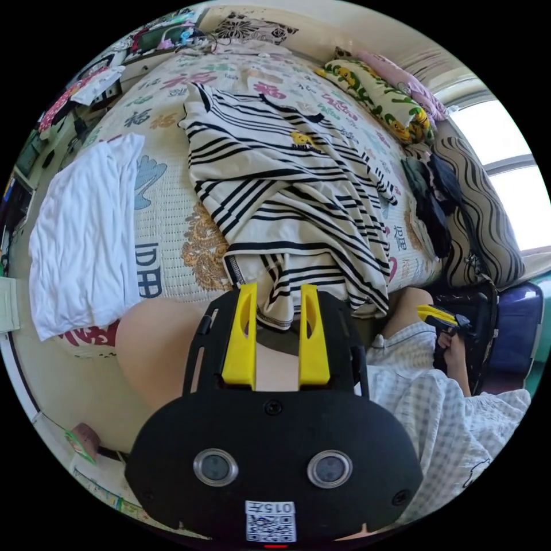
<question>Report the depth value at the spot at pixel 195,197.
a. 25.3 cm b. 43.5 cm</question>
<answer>a. 25.3 cm</answer>
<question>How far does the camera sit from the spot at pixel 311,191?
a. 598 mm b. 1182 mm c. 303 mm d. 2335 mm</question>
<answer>c. 303 mm</answer>
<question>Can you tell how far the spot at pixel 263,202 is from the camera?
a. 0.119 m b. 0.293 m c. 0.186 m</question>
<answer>b. 0.293 m</answer>
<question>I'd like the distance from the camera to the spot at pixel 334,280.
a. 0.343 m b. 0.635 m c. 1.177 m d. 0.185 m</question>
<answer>a. 0.343 m</answer>
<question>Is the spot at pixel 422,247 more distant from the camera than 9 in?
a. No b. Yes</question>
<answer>b. Yes</answer>
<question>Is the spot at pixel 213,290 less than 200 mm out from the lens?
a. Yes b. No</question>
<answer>b. No</answer>
